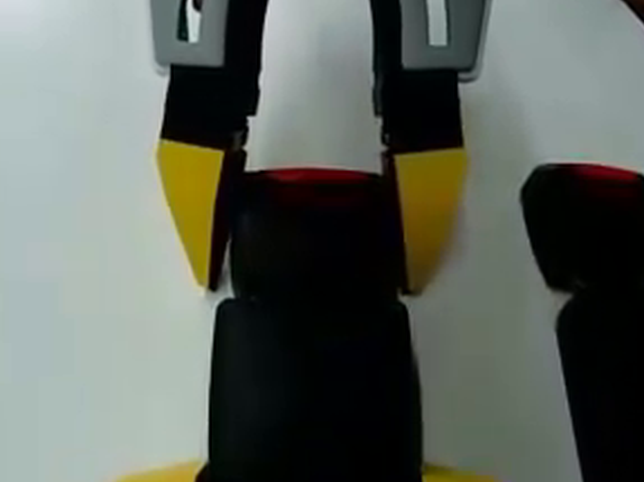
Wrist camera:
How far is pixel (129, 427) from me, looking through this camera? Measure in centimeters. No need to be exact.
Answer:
13 centimeters.
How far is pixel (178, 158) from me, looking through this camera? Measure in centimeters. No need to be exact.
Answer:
14 centimeters.
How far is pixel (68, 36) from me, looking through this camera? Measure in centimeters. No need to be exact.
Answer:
25 centimeters.
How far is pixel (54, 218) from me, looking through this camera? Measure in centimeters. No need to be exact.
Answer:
17 centimeters.
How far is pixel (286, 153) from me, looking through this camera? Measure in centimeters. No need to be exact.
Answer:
19 centimeters.
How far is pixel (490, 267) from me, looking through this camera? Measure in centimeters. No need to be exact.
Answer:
16 centimeters.
